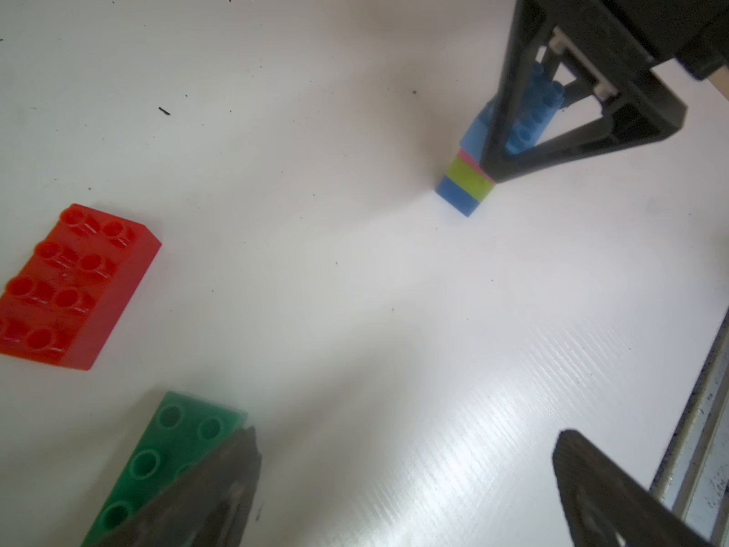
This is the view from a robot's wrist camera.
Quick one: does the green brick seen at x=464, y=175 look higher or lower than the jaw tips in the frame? higher
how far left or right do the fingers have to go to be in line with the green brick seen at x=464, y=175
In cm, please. right: 3.9
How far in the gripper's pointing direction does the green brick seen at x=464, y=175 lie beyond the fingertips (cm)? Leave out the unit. 14.6
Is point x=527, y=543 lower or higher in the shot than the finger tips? lower
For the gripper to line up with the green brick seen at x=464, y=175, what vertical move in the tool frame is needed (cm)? up: 5.0
